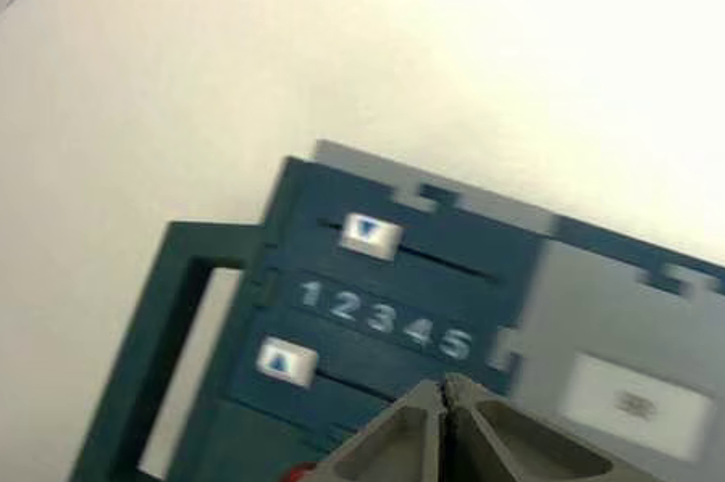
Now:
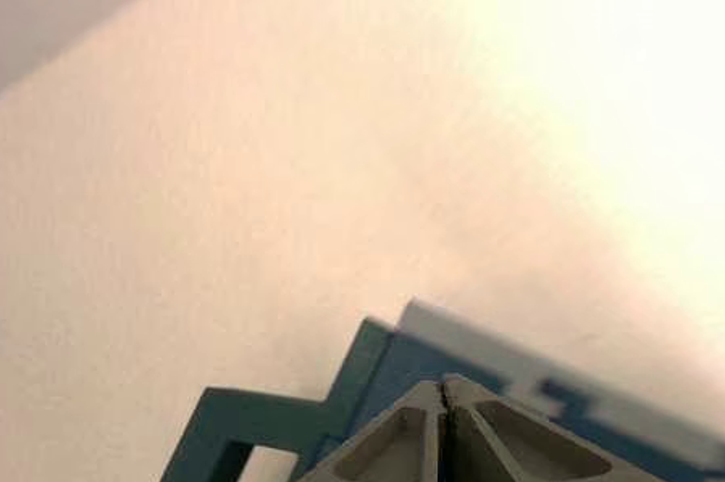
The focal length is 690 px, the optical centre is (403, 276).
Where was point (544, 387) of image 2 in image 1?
[423, 192]
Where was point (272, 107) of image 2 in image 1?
[206, 29]
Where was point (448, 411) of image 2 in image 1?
on the gripper
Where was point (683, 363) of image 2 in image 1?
[550, 202]
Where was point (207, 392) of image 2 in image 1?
[170, 224]
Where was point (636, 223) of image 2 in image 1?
[508, 97]
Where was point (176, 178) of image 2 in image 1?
[131, 94]
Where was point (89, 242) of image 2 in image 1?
[61, 154]
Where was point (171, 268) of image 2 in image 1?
[133, 168]
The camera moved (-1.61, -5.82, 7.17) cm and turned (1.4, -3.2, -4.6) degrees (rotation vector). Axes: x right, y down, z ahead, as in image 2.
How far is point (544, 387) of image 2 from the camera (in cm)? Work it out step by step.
In image 1: (423, 192)
Lens distortion: small
Corrected for the turn = (423, 192) rotated by (-1.4, 3.2, 4.6) degrees = (468, 212)
Shift in y = 212 - 387 = -175 px
Pixels from centre = 212 - 276 = -64 px
Depth = (focal length * move down - pixels from centre * move ahead) / shift = (690 * (-5.82) - (-64) * 7.17) / (-175) = (-4015.8 - (-458.88)) / (-175) = -3556.92 / (-175) = 20.3 cm
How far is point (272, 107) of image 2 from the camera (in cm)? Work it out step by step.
In image 1: (206, 29)
Lens distortion: small
Corrected for the turn = (206, 29) rotated by (-1.4, 3.2, 4.6) degrees = (268, 38)
Shift in y = 38 - 107 = -69 px
Pixels from centre = 38 - 276 = -238 px
Depth = (focal length * move down - pixels from centre * move ahead) / shift = (690 * (-5.82) - (-238) * 7.17) / (-69) = (-4015.8 - (-1706.46)) / (-69) = -2309.34 / (-69) = 33.5 cm
